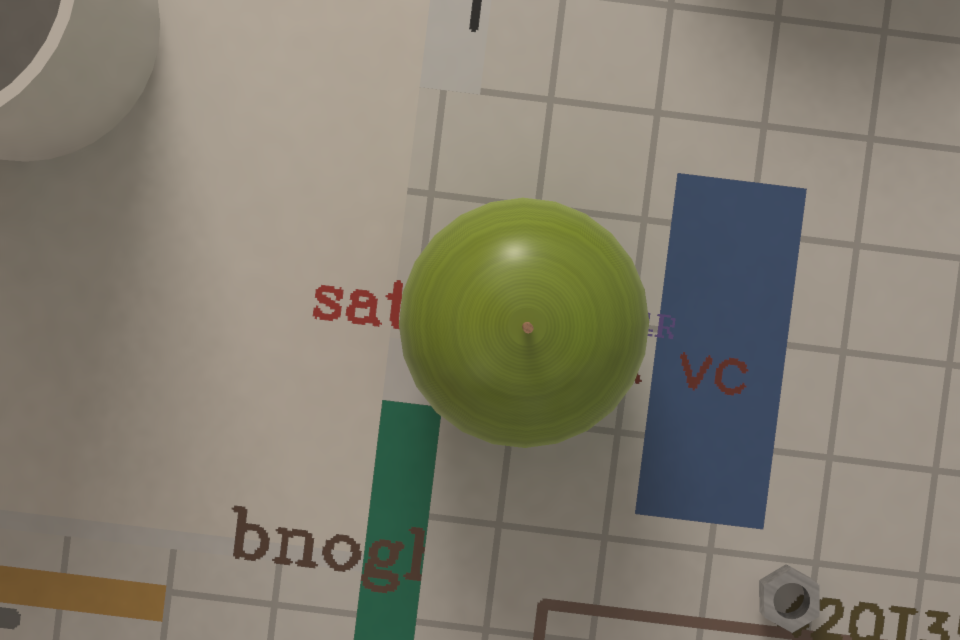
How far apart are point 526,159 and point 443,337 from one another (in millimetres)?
79

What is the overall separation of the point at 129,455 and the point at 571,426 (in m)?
0.136

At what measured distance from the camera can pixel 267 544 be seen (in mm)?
473

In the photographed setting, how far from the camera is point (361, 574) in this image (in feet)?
1.554

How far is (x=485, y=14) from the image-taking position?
46.8cm

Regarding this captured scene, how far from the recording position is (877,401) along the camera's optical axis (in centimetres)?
47.2

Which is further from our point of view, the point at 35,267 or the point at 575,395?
the point at 35,267

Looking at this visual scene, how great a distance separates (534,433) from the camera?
1.389ft

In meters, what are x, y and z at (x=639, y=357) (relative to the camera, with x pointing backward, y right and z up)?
(-0.428, 0.042, -0.010)

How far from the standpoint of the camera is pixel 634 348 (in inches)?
16.68

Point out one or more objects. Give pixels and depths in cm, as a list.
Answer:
- nut (802, 612): 46.8 cm

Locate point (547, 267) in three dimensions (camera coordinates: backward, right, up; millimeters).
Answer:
(-411, 17, 13)

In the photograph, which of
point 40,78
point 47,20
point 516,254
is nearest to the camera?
point 40,78

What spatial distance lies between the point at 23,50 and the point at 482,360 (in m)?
0.168

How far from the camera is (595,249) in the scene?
1.374 ft

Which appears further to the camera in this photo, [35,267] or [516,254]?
[35,267]

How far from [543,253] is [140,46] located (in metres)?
0.130

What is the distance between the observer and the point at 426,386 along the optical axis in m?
0.427
